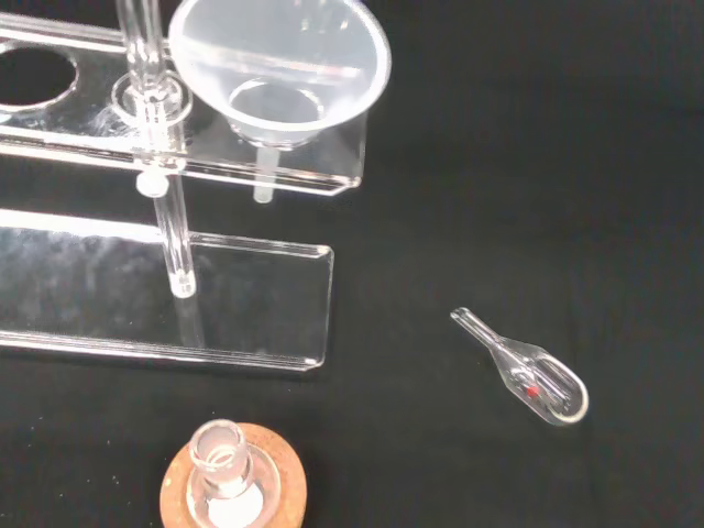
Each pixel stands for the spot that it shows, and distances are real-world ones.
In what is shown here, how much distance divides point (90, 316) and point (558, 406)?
12.35 inches

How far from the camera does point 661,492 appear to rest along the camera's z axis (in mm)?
428

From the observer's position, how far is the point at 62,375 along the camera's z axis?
0.424m

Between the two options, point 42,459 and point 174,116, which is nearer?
point 174,116

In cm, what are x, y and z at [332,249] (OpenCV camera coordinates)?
(-1.7, -1.2, 49.7)

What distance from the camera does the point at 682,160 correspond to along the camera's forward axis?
59.0cm

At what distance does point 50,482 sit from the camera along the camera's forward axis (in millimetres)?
390

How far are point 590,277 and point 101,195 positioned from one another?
369 millimetres

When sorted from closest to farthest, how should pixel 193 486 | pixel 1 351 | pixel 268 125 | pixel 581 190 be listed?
1. pixel 268 125
2. pixel 193 486
3. pixel 1 351
4. pixel 581 190

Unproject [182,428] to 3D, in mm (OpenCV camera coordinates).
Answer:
(-106, 101, 415)

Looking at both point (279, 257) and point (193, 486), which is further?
point (279, 257)

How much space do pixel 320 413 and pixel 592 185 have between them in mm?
302

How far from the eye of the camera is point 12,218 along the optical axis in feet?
1.574

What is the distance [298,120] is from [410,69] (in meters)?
0.324

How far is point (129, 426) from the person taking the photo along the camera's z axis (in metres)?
0.412

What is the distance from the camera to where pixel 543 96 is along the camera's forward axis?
2.011 feet

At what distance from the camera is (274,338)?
45.3cm

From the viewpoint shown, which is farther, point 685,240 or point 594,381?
point 685,240

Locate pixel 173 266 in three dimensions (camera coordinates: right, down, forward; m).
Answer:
(-0.116, 0.001, 0.431)

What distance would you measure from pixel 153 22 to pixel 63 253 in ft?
0.779

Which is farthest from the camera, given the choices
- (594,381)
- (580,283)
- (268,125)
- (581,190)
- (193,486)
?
(581,190)

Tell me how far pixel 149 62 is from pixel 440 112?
339 millimetres

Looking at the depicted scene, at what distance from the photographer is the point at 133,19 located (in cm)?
28.1
